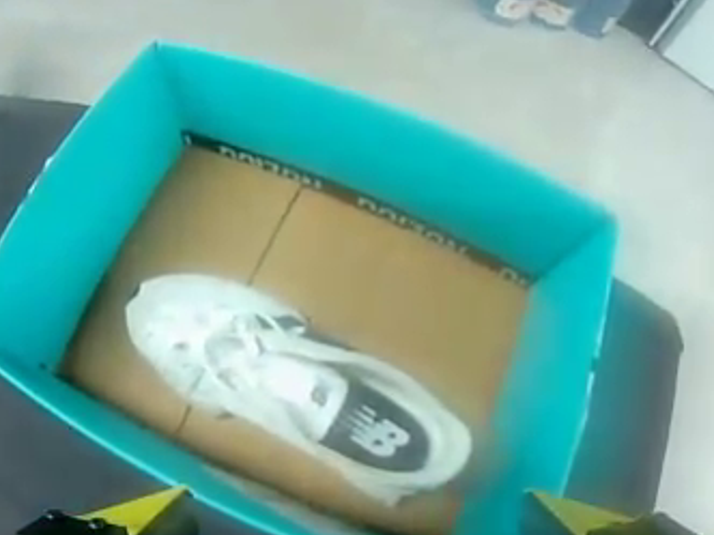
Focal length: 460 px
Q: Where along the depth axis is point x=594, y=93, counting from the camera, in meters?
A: Estimated at 1.712 meters.
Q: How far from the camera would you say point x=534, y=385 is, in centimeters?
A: Roughly 33.5 centimeters from the viewpoint.
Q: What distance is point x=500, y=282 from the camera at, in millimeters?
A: Estimated at 436 millimeters.
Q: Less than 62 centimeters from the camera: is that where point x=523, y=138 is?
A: No
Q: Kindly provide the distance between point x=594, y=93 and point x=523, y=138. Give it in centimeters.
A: 57.0 centimeters
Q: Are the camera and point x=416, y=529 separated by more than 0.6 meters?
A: No
